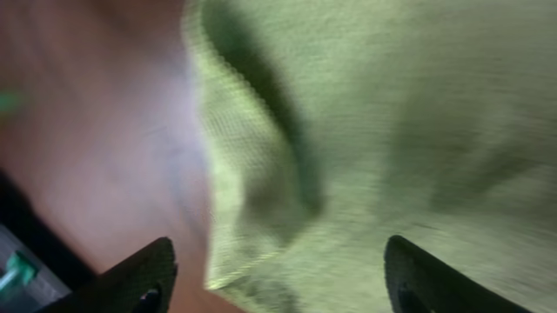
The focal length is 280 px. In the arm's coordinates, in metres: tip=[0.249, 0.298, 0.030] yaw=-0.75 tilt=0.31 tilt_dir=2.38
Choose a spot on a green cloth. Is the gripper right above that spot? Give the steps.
Green cloth: at (379, 99)
Spot straight below the gripper: (303, 195)
Gap right in the picture ≈ 0.026 m
Gap up in the picture ≈ 0.046 m
Picture right, in the arm's axes = (cos(yaw), sin(yaw)) = (cos(-0.75), sin(-0.75)) = (0.732, -0.682)
Picture up, in the arm's axes = (-sin(yaw), cos(yaw)) = (0.682, 0.732)
Move = gap right × picture right + gap up × picture up = 0.026 × (0.732, -0.682) + 0.046 × (0.682, 0.732) = (0.050, 0.016) m
Target = tip + move = (0.249, 0.298) + (0.050, 0.016) = (0.299, 0.314) m
Length of the move = √(0.050² + 0.016²) = 0.052 m
Lined up (within 0.02 m)? 0.052 ≥ 0.02, so no
